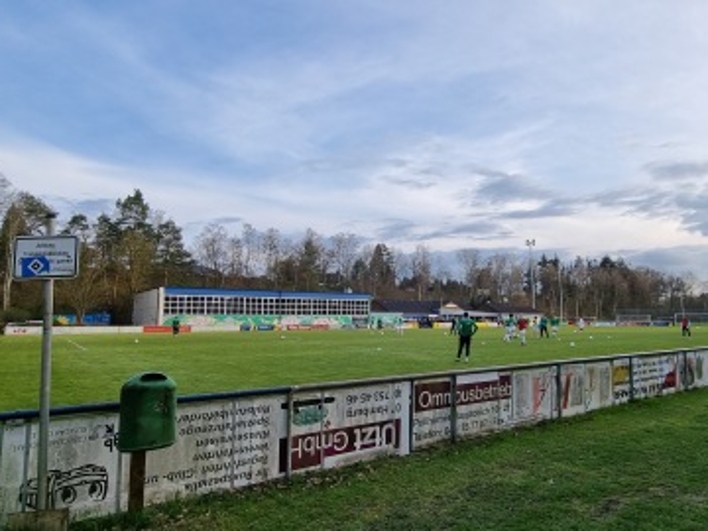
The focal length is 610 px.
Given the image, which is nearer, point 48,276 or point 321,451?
point 48,276

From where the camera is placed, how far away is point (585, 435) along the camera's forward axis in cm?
918

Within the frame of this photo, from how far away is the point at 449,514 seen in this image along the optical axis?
18.7 feet

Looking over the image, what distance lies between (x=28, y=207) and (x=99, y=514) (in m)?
78.9

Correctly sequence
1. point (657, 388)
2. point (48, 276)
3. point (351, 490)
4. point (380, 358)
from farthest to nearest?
1. point (380, 358)
2. point (657, 388)
3. point (351, 490)
4. point (48, 276)

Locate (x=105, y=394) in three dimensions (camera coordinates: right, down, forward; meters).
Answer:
(-5.53, 2.89, 14.16)

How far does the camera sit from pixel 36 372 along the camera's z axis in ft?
64.6

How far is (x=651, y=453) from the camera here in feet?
26.2

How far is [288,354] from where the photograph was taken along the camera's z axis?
2632 centimetres

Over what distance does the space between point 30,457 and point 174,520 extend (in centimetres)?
134

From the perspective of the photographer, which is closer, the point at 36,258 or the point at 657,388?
the point at 36,258

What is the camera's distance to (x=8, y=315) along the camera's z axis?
64797 millimetres

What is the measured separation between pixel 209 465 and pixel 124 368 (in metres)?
15.7

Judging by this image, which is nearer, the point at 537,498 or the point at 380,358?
the point at 537,498

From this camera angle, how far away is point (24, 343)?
39715mm

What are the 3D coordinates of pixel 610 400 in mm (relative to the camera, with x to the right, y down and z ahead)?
(5126, 2683, 11712)

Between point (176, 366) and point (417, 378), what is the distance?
1467cm

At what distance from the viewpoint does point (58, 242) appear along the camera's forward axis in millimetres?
5546

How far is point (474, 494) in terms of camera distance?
630 centimetres

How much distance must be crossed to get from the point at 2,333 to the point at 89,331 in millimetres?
7836

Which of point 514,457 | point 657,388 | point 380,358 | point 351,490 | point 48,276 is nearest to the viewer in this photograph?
point 48,276

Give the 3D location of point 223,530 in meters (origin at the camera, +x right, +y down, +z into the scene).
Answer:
(-1.13, 2.31, 5.43)

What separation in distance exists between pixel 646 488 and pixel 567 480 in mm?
831
